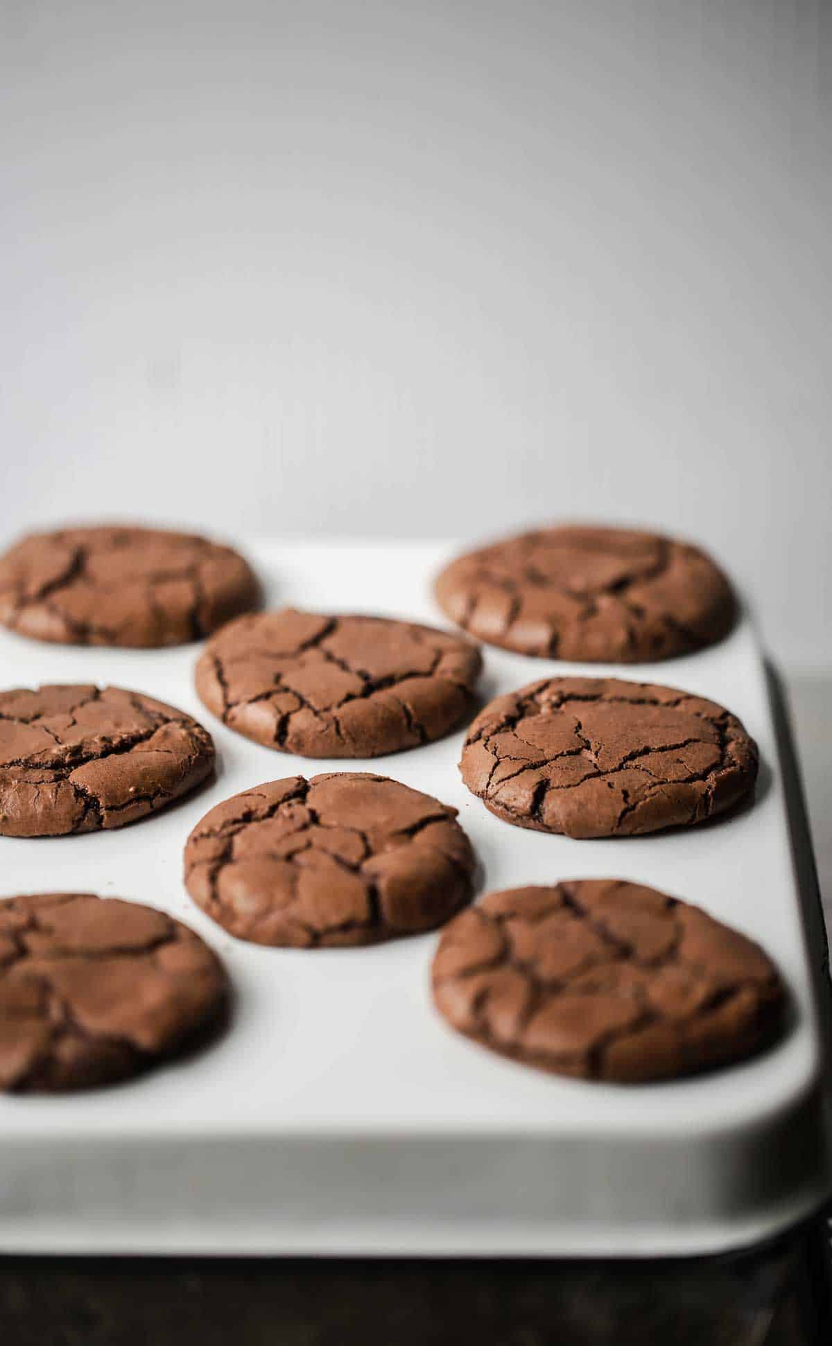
1. How long would the chocolate cookie seen at (604, 981) be if I held it up to a ruler in cm? Reply in plain English.
The overall length of the chocolate cookie seen at (604, 981) works out to 7.8 cm.
2. Give me the range from the camera to the chocolate cookie seen at (604, 981). Answer in cm. Reply in plain English.
The z-distance from the camera to the chocolate cookie seen at (604, 981) is 50.0 cm.
